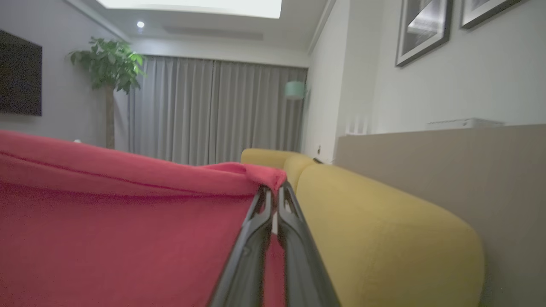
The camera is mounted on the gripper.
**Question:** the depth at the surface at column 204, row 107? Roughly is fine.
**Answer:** 3.5 metres from the camera.

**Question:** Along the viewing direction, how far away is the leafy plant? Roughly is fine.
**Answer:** The leafy plant sits about 2.5 metres away.

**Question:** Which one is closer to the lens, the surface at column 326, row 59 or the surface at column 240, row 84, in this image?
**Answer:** It looks like the surface at column 326, row 59 is nearer.

